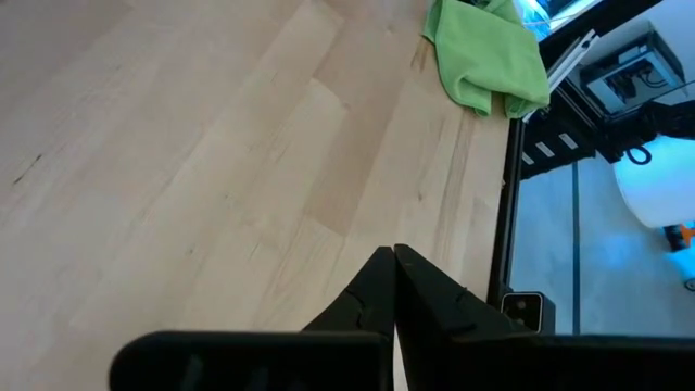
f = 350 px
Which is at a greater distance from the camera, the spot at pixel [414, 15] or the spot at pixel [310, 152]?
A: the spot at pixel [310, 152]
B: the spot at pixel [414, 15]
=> B
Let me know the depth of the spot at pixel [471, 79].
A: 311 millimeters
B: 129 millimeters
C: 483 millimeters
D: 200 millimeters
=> C
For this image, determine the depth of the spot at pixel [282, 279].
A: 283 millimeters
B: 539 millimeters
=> A
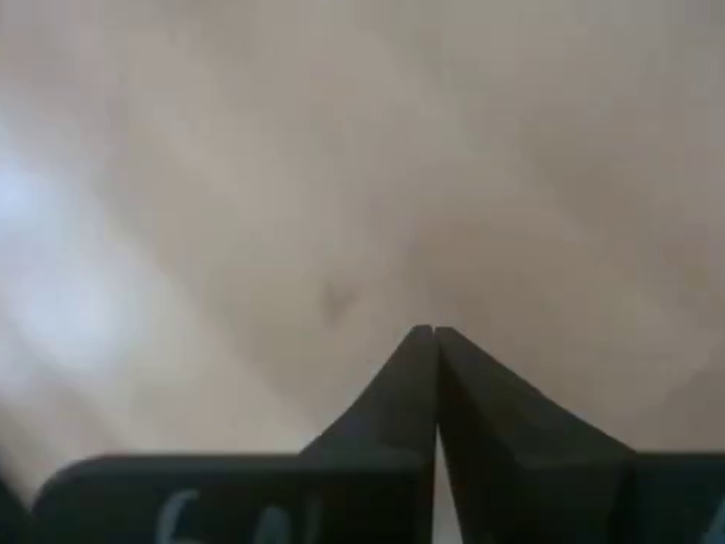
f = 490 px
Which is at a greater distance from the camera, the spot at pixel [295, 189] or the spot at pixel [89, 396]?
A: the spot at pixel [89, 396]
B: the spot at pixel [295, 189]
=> A
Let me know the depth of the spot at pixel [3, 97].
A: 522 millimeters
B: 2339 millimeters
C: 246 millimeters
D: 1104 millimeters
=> C
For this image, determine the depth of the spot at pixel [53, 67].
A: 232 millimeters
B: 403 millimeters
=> A
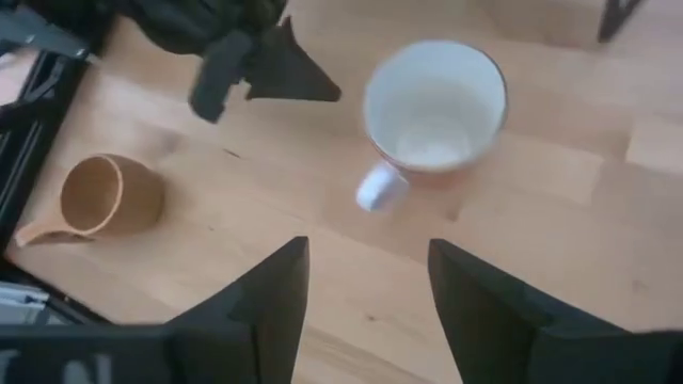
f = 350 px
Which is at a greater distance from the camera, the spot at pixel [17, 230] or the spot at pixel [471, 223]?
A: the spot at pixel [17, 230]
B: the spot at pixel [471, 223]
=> A
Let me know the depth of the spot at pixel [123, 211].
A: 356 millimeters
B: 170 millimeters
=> A
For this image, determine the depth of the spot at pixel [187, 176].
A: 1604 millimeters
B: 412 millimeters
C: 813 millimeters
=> B
